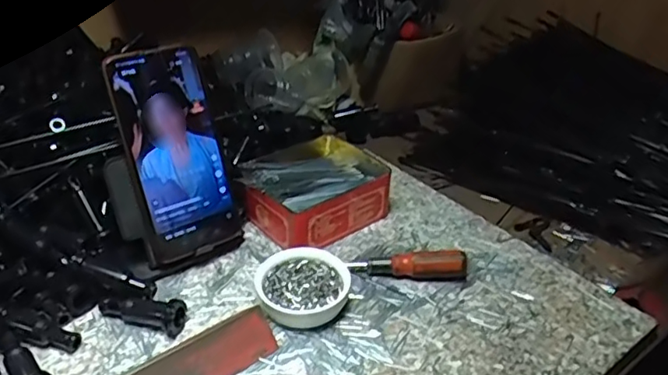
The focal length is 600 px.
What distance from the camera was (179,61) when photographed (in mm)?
486

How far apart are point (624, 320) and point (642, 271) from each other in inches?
3.70

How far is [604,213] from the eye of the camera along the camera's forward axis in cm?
58.7

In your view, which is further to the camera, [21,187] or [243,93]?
[243,93]

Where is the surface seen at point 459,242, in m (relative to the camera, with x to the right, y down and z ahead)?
(0.117, 0.051, 0.556)

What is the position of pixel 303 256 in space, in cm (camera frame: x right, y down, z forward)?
(-2.5, 5.7, 49.0)

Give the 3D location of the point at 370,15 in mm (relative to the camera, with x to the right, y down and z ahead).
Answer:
(48, -224, 778)

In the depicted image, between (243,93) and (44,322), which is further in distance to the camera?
(243,93)

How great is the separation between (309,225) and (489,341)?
0.18m

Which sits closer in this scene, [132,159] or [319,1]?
[132,159]

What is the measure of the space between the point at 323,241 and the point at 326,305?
94mm

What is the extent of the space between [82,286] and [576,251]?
17.83 inches

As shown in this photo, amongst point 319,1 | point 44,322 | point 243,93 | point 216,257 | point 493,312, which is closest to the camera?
point 44,322

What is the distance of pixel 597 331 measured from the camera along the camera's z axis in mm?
461

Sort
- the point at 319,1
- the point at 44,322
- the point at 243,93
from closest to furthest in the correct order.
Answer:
the point at 44,322
the point at 243,93
the point at 319,1

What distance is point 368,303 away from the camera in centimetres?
48.1

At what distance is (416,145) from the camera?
2.540 ft

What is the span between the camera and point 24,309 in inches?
17.64

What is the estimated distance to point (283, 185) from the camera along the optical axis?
1.822 feet

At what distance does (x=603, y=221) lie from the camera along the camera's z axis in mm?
586

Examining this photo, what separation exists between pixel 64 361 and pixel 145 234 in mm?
112

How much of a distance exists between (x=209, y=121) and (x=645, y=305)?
0.39m

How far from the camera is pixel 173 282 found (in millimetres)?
497
